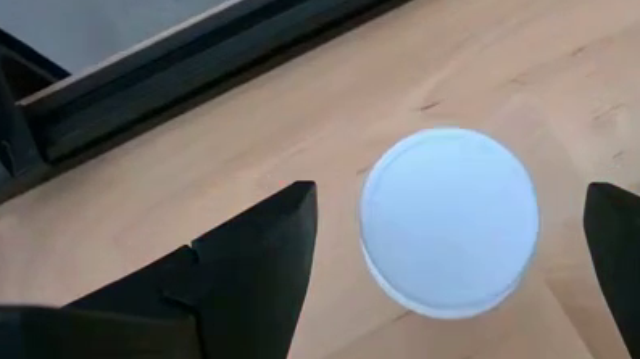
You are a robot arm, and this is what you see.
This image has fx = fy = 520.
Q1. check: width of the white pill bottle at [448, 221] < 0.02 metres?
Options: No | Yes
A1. No

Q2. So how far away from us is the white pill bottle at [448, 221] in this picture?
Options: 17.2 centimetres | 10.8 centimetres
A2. 10.8 centimetres

